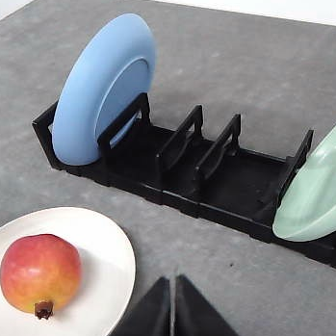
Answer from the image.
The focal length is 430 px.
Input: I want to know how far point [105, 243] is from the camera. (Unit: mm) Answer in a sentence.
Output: The distance between the lens and point [105, 243] is 486 mm.
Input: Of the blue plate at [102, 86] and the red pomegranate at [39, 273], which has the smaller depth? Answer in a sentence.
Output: Of the blue plate at [102, 86] and the red pomegranate at [39, 273], the one in front from the camera's view is the red pomegranate.
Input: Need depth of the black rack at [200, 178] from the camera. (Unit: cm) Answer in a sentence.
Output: Relative to the camera, the black rack at [200, 178] sits at a depth of 47.9 cm.
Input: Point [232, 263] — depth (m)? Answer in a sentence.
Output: The camera sees point [232, 263] at a depth of 0.457 m.
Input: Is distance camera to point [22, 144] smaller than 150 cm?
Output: yes
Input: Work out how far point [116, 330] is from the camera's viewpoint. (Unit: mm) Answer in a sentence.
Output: The depth of point [116, 330] is 79 mm.
